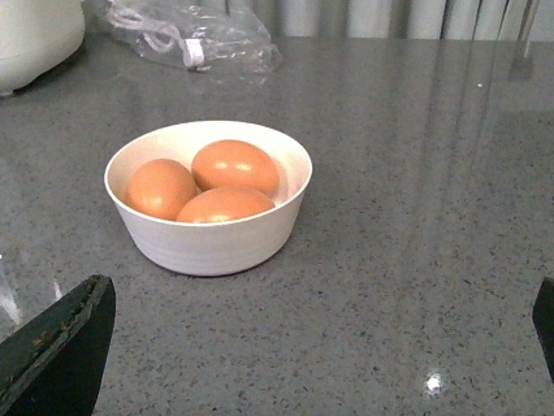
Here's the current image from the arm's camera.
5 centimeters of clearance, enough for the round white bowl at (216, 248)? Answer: no
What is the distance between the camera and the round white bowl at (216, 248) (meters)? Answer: 0.265
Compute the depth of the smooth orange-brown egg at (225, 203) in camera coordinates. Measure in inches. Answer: 10.8
